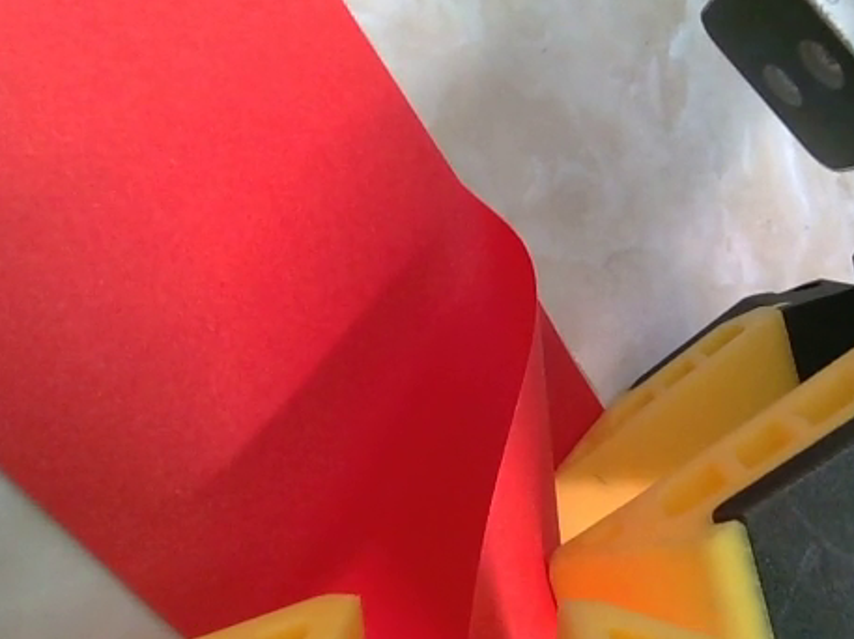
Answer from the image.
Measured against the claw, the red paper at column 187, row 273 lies left.
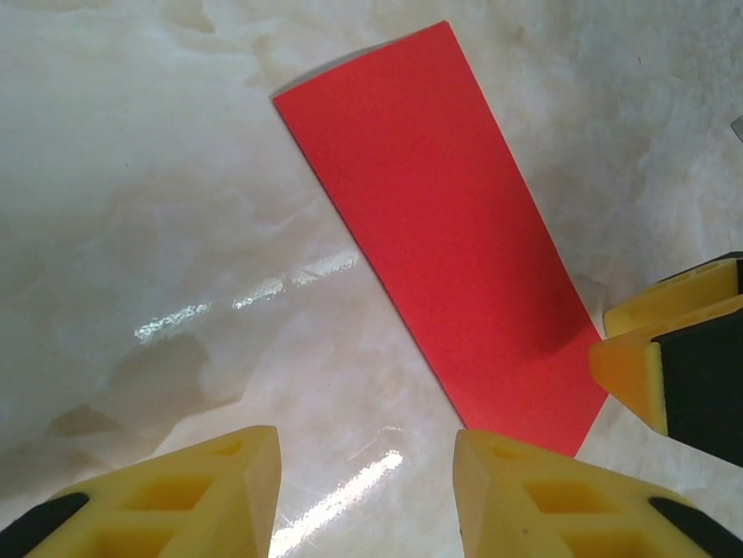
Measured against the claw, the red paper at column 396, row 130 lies right.
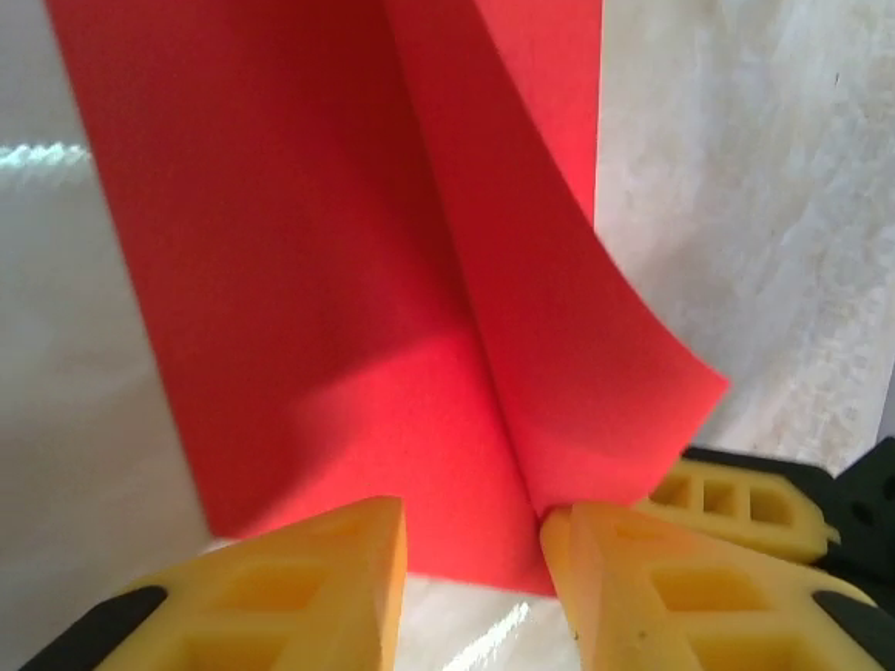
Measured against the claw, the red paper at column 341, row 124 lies left.
